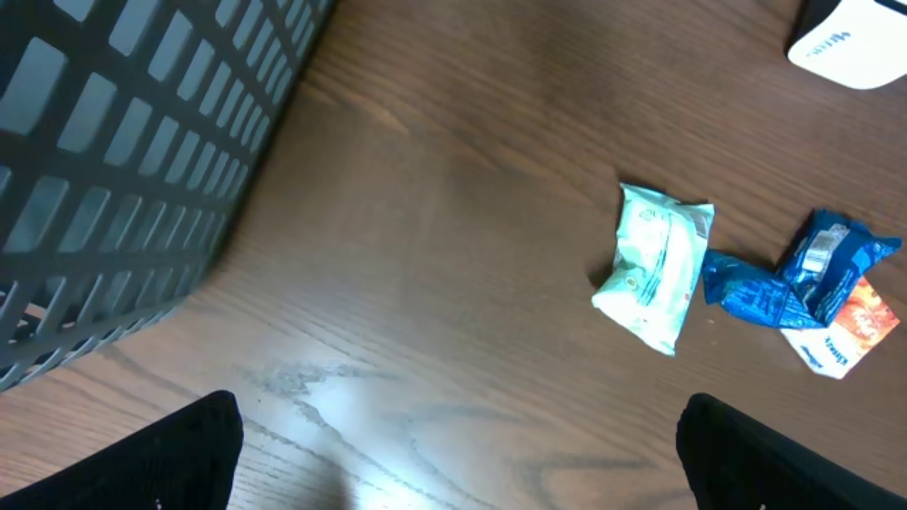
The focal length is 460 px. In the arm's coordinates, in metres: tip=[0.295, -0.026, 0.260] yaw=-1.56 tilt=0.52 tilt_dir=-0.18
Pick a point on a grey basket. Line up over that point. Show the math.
Grey basket: pixel (146, 82)
Going straight down, the gripper lands at: (417, 315)
Gap right in the picture ~ -0.111 m
Gap up in the picture ~ 0.103 m
Picture right, in the arm's axes = (cos(yaw), sin(yaw)) = (cos(-1.56), sin(-1.56)) = (0.011, -1.000)
Picture up, in the arm's axes = (-sin(yaw), cos(yaw)) = (1.000, 0.011)
Move = gap right * picture right + gap up * picture up = -0.111 * (0.011, -1.000) + 0.103 * (1.000, 0.011) = (0.102, 0.112) m
Target = tip + move = (0.295, -0.026) + (0.102, 0.112) = (0.397, 0.086) m
Distance to move = sqrt(0.102**2 + 0.112**2) = 0.151 m
Lined up already (within 0.02 m)? 0.151 >= 0.02, so no
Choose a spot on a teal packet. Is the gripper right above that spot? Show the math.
Teal packet: pixel (644, 295)
Going straight down, the gripper lands at: (417, 315)
Gap right in the picture ~ 0.168 m
Gap up in the picture ~ 0.018 m
Picture right, in the arm's axes = (cos(yaw), sin(yaw)) = (cos(-1.56), sin(-1.56)) = (0.011, -1.000)
Picture up, in the arm's axes = (-sin(yaw), cos(yaw)) = (1.000, 0.011)
Move = gap right * picture right + gap up * picture up = 0.168 * (0.011, -1.000) + 0.018 * (1.000, 0.011) = (0.020, -0.168) m
Target = tip + move = (0.295, -0.026) + (0.020, -0.168) = (0.315, -0.194) m
Distance to move = sqrt(0.020**2 + (-0.168)**2) = 0.169 m
Lined up (within 0.02 m)? 0.169 >= 0.02, so no
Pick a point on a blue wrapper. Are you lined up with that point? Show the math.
Blue wrapper: pixel (839, 250)
Going straight down, the gripper lands at: (417, 315)
Gap right in the picture ~ 0.327 m
Gap up in the picture ~ 0.055 m
Picture right, in the arm's axes = (cos(yaw), sin(yaw)) = (cos(-1.56), sin(-1.56)) = (0.011, -1.000)
Picture up, in the arm's axes = (-sin(yaw), cos(yaw)) = (1.000, 0.011)
Move = gap right * picture right + gap up * picture up = 0.327 * (0.011, -1.000) + 0.055 * (1.000, 0.011) = (0.059, -0.326) m
Target = tip + move = (0.295, -0.026) + (0.059, -0.326) = (0.354, -0.352) m
Distance to move = sqrt(0.059**2 + (-0.326)**2) = 0.331 m
Lined up (within 0.02 m)? 0.331 >= 0.02, so no
